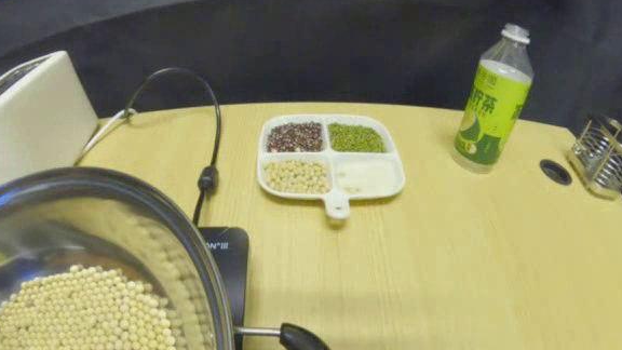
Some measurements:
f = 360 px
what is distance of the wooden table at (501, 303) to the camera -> Looking through the camera, the wooden table at (501, 303) is about 26.7 cm away.
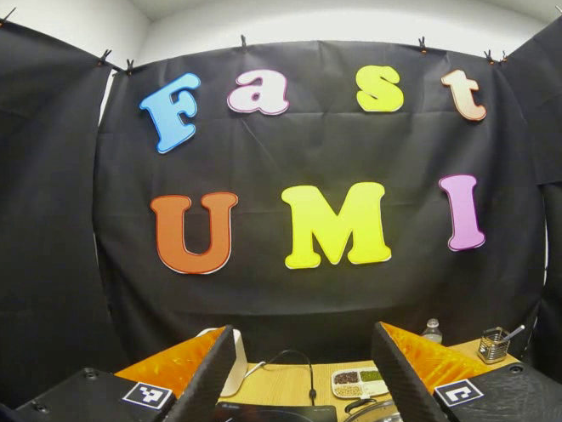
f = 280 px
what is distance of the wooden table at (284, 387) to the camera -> Looking through the camera, the wooden table at (284, 387) is about 59.2 cm away.
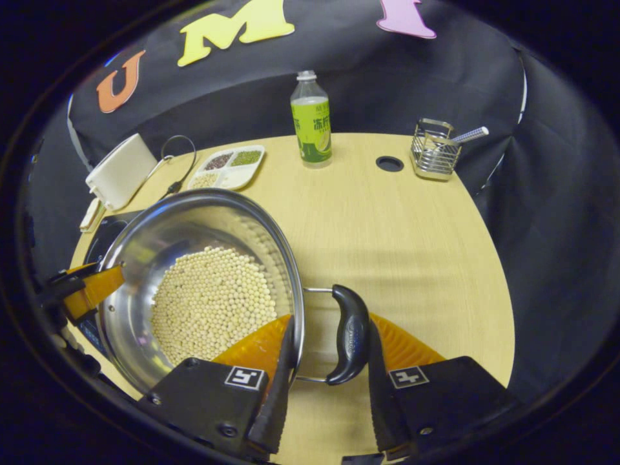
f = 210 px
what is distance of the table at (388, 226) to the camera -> Looking through the camera, the table at (388, 226) is about 29.0 cm away.
